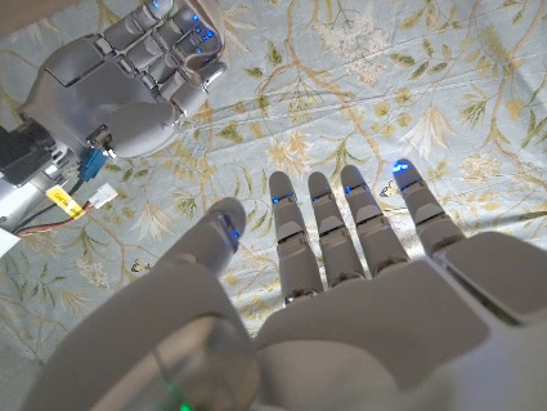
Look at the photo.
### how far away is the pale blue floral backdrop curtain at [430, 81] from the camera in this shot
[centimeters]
55.1 centimeters

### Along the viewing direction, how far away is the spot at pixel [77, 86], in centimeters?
29.4 centimeters

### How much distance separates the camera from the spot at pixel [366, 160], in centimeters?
62.9 centimeters

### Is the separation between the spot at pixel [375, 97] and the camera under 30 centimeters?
no

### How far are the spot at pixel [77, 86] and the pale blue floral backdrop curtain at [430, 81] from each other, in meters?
0.574 meters

